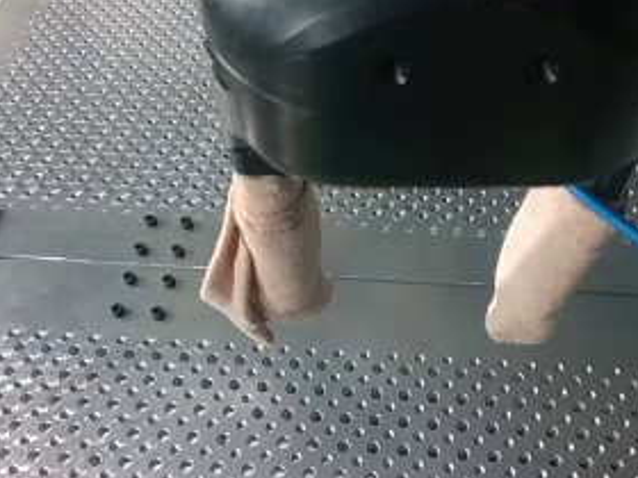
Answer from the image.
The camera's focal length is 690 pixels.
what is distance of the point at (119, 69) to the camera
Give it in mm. roughly 736 millimeters
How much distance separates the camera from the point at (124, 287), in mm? roughly 556 millimeters
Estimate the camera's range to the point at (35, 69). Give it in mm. roughly 740 millimeters
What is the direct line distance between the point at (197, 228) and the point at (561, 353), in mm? roughly 310 millimeters
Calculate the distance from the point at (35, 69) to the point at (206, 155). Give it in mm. roughly 227 millimeters
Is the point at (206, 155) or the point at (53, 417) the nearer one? the point at (53, 417)
